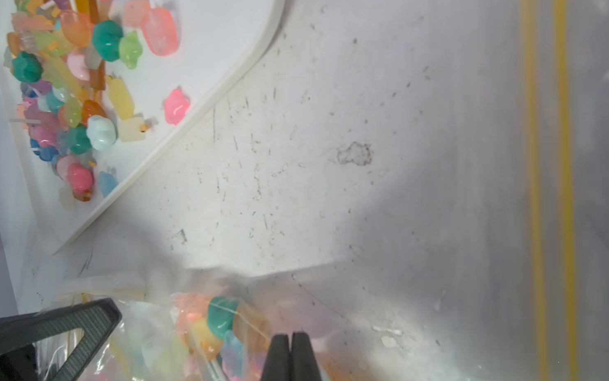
Give the 3D distance separating the point at (196, 109) and the point at (377, 121). [m] Answer in JSON. Answer: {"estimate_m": 0.090}
Please report the distance between the lens and the point at (316, 268). [m] Answer in JSON. Answer: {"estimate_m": 0.129}
closest to cam between the point at (377, 121) and the point at (196, 109)? Answer in JSON. Answer: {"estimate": "point at (377, 121)"}
Does the camera see the point at (139, 184) from a shorter distance than the point at (63, 157)? Answer in JSON. Answer: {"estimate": true}
Could you estimate how far the point at (47, 150) is from the camera? [m] Answer in JSON. Answer: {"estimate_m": 0.261}
